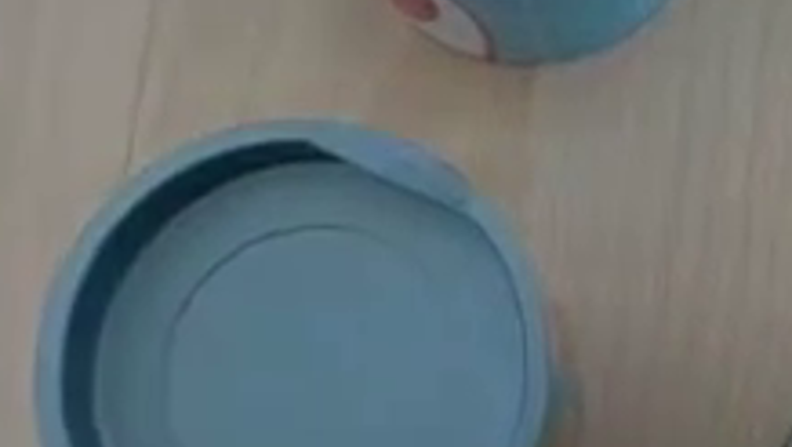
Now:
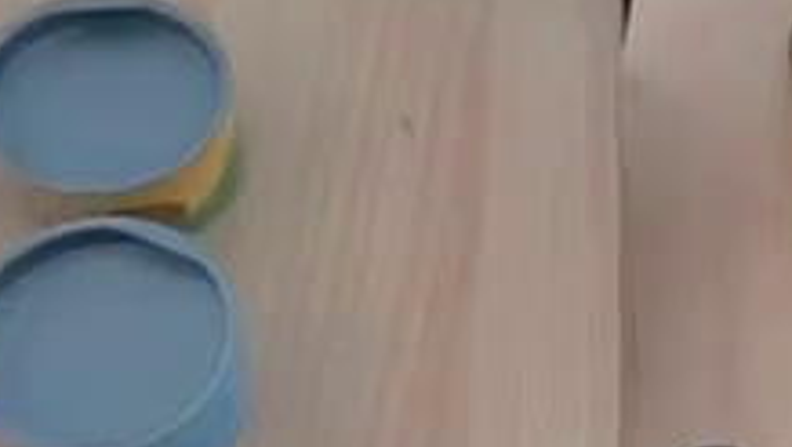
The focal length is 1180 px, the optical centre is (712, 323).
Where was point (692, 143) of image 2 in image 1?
out of view
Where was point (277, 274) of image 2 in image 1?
out of view
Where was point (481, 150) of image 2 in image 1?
out of view
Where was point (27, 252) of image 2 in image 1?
out of view
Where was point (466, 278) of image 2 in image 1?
out of view
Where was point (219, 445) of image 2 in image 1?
out of view
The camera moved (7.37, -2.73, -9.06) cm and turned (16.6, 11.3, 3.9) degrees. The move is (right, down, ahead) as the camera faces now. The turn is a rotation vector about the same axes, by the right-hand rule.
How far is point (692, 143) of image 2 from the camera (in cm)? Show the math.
Same point in image 1: out of view, so can't triangulate
Depth by eye ≈ 43.1 cm
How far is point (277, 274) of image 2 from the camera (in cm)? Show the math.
Same point in image 1: out of view, so can't triangulate
Depth by eye ≈ 33.0 cm
